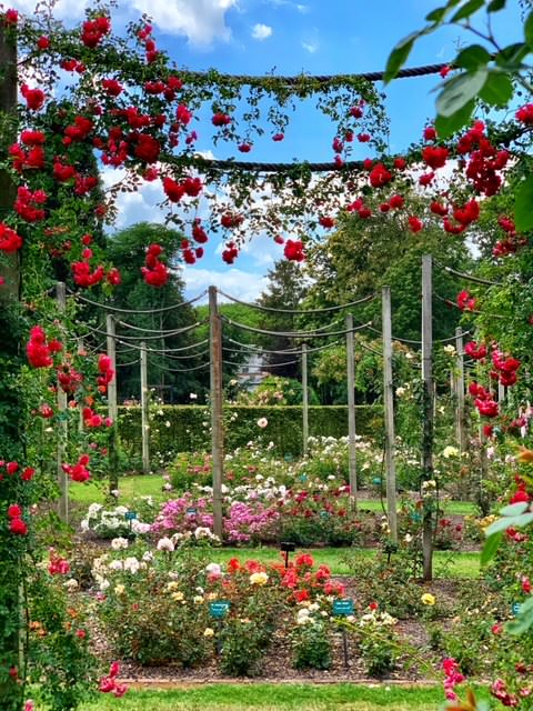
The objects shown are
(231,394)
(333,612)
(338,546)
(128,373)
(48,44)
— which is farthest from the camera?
(128,373)

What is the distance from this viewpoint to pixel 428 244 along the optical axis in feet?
59.0

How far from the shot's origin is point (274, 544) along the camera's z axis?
23.3 ft

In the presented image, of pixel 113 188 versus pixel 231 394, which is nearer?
pixel 113 188

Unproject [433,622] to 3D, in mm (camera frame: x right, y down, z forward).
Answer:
(925, 1478, 4445)

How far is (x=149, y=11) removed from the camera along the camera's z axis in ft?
9.05

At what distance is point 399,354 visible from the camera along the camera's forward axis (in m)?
6.55

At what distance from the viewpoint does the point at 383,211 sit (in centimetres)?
323

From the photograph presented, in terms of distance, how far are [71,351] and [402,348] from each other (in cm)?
1112

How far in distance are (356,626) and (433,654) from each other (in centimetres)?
39

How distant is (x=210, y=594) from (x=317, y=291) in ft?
55.5

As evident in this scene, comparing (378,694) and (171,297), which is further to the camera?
(171,297)

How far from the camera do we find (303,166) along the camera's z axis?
3000 mm

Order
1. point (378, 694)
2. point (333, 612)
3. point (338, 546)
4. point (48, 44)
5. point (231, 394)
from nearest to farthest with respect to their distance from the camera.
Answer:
point (48, 44) < point (378, 694) < point (333, 612) < point (338, 546) < point (231, 394)

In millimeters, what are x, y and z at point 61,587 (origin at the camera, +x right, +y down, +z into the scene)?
(-837, 946, 3283)

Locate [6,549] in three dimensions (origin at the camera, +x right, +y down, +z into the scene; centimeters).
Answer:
(-81, 60, 250)

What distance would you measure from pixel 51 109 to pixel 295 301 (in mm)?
26384

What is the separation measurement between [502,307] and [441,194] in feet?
1.71

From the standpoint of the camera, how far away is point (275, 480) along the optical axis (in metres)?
8.38

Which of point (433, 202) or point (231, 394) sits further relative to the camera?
point (231, 394)

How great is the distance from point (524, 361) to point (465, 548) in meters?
4.39

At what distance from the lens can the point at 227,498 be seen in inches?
281

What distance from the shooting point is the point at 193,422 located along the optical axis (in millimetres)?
14328
